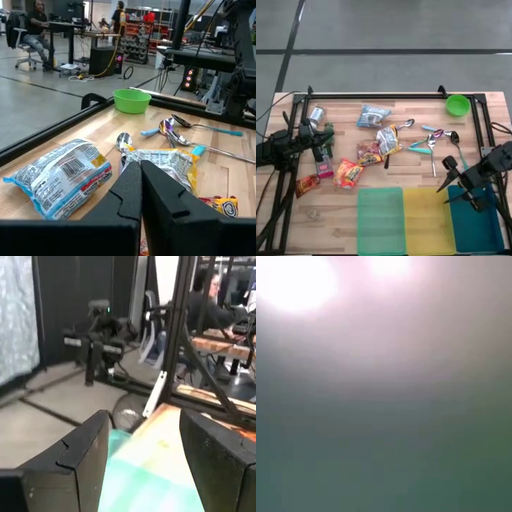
[request] Compare the depth of the green bowl at (131, 100) and the surface at (177, 200); which is closer to the camera? Answer in JSON.
[reply] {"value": "surface at (177, 200)"}
[request] the surface at (165, 114) further from lens than the surface at (45, 22)
Answer in JSON.
[reply] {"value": false}
[request] The surface at (232, 151) is further than the surface at (154, 207) by how much? I need it in mm. Answer in JSON.
[reply] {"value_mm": 470}
[request] Tell me the distance from the viewpoint to the surface at (13, 95). I need it in mm. Answer in JSON.
[reply] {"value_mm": 3153}
[request] The surface at (250, 59) — depth? I need it in mm. Answer in JSON.
[reply] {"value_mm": 655}
